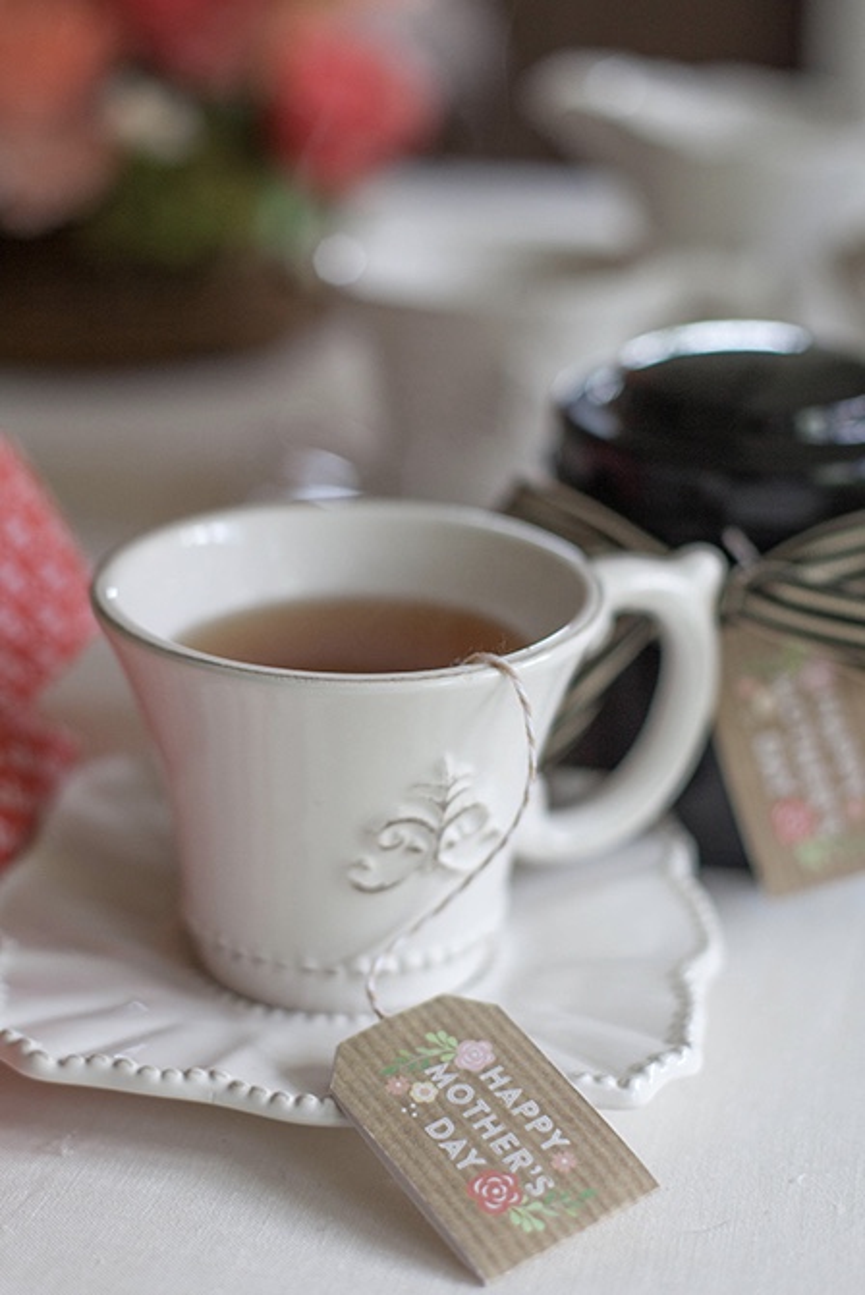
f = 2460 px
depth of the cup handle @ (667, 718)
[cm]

Roughly 48.9 centimeters from the viewpoint.

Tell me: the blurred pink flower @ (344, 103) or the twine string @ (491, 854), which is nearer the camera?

It's the twine string.

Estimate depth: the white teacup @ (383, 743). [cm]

Somewhere near 42.6 centimeters.

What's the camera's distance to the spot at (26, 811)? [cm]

Its depth is about 49.9 centimeters.

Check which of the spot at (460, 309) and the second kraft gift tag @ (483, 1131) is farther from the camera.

That would be the spot at (460, 309).

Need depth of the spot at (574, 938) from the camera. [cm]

Around 47.7 centimeters.

